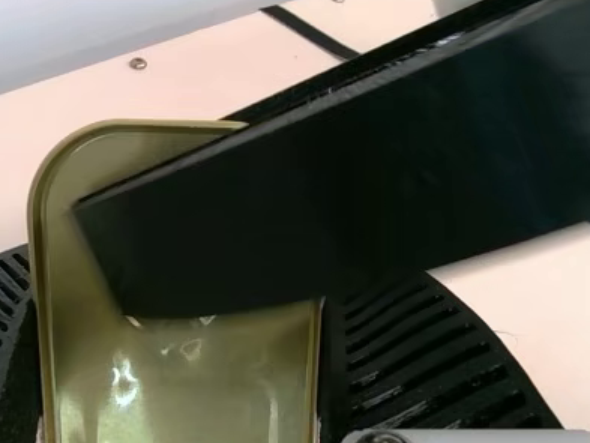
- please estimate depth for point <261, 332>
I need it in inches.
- 4.4 inches
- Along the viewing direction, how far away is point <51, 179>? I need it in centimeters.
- 10.2 centimeters
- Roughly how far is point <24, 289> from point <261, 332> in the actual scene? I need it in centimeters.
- 4.7 centimeters
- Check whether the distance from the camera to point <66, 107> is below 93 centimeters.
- yes
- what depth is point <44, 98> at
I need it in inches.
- 16.2 inches
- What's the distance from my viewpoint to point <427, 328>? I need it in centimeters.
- 9.9 centimeters
